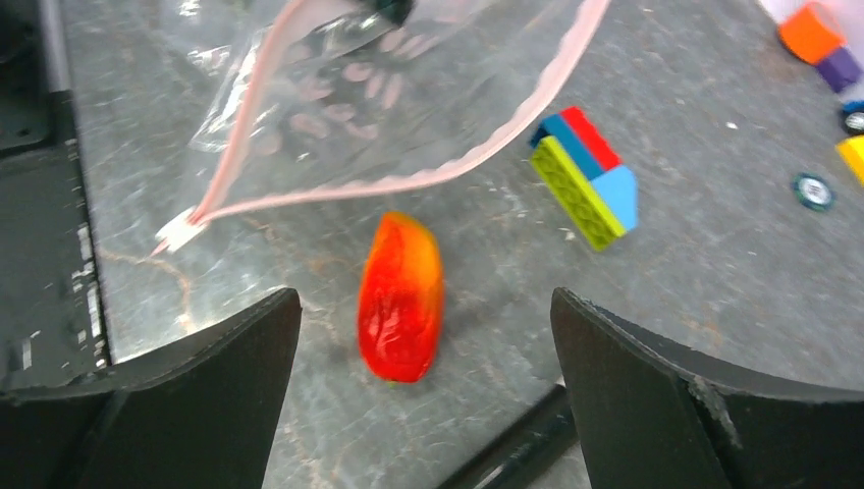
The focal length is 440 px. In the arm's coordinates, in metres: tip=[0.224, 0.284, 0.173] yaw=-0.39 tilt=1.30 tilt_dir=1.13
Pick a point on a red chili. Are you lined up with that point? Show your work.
Red chili: pixel (400, 306)
Where the gripper would land if lowered vertically: (394, 354)
Error right in the picture ~ 0.002 m
Error up in the picture ~ 0.029 m
Picture right, in the arm's axes = (cos(yaw), sin(yaw)) = (cos(-0.39), sin(-0.39)) = (0.925, -0.380)
Picture up, in the arm's axes = (-sin(yaw), cos(yaw)) = (0.380, 0.925)
Move = error right * picture right + error up * picture up = 0.002 * (0.925, -0.380) + 0.029 * (0.380, 0.925) = (0.013, 0.026) m
Goal = tip + move = (0.224, 0.284) + (0.013, 0.026) = (0.237, 0.310) m
Distance to move = sqrt(0.013**2 + 0.026**2) = 0.029 m
Lined up (within 0.02 m)? 0.029 >= 0.02, so no
